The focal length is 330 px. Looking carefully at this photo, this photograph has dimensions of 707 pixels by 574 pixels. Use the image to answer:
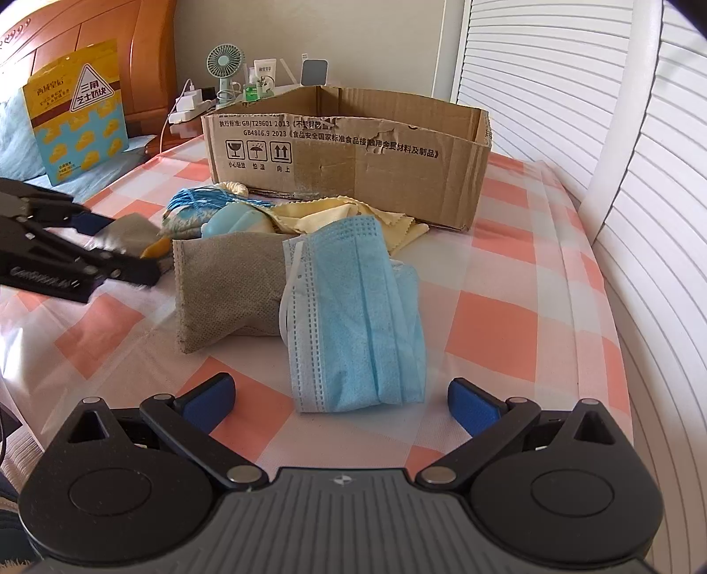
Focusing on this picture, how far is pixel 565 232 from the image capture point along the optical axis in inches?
10.88

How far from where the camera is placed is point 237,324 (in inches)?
6.33

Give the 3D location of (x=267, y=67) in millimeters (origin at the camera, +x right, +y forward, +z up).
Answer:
(-180, 628, 565)

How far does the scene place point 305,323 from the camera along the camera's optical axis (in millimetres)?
144

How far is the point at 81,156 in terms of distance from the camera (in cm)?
55.0

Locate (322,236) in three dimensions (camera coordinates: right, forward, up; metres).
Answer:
(-0.009, 0.146, 0.030)

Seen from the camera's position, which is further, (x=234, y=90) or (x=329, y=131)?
(x=234, y=90)

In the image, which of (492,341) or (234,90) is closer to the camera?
(492,341)

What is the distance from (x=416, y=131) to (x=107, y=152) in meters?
0.795

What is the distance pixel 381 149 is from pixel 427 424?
7.55 inches

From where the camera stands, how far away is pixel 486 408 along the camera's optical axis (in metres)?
0.100

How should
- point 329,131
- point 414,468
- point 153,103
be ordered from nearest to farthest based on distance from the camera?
point 414,468 < point 329,131 < point 153,103

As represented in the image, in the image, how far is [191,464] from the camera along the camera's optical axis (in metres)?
0.056

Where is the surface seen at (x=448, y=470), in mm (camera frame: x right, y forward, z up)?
(21, 57, -33)

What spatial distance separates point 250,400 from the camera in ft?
0.485

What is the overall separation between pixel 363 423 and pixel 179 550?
11.3 centimetres

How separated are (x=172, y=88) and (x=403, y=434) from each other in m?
1.048

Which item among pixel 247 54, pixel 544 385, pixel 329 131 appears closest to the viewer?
pixel 544 385

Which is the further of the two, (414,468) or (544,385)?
(544,385)

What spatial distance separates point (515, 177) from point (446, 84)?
73.0cm

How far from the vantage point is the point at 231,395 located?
136 mm

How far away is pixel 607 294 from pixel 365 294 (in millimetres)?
343

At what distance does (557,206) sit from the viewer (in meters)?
0.320
